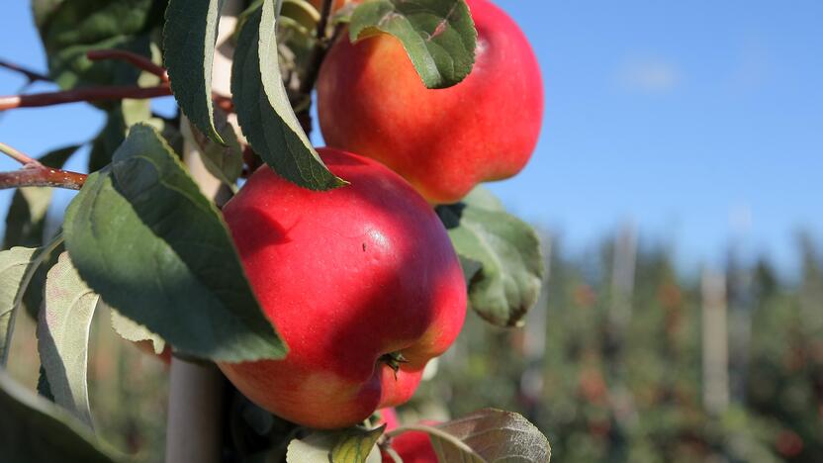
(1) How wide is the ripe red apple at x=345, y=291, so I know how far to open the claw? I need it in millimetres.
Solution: approximately 79 mm
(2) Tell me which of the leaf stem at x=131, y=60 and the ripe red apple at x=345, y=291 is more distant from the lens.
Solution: the leaf stem
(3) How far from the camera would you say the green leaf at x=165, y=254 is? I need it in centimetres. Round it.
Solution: approximately 28 cm
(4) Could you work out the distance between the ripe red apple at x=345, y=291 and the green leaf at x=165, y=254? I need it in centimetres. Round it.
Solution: approximately 7 cm
